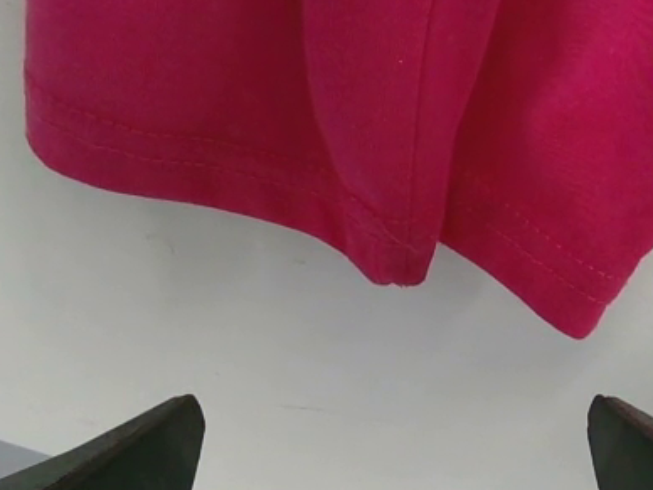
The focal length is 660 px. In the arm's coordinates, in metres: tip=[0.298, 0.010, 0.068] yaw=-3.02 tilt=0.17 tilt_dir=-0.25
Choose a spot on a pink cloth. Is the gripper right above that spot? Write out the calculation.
Pink cloth: at (524, 95)
Where the gripper would land: (428, 245)
Error right in the picture ≈ 0.020 m
Error up in the picture ≈ 0.052 m
Picture right, in the arm's axes = (cos(yaw), sin(yaw)) = (cos(-3.02), sin(-3.02)) = (-0.993, -0.121)
Picture up, in the arm's axes = (-sin(yaw), cos(yaw)) = (0.121, -0.993)
Move = error right * picture right + error up * picture up = 0.020 * (-0.993, -0.121) + 0.052 * (0.121, -0.993) = (-0.014, -0.054) m
Target = tip + move = (0.298, 0.010) + (-0.014, -0.054) = (0.284, -0.044) m
Length of the move = sqrt((-0.014)^2 + (-0.054)^2) = 0.056 m
Lined up (within 0.02 m)? 0.056 >= 0.02, so no
